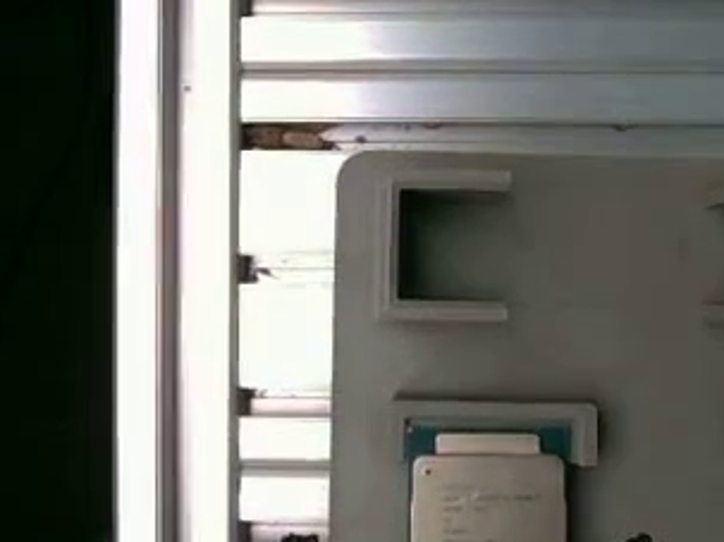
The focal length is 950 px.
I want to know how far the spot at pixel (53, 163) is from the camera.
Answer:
113.3 cm.
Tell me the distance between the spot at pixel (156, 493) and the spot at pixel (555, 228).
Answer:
14.2 cm.
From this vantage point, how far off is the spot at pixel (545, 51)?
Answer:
28.1 cm.
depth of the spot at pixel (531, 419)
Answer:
26.2 cm.
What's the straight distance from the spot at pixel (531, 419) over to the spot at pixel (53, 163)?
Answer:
97.6 cm.
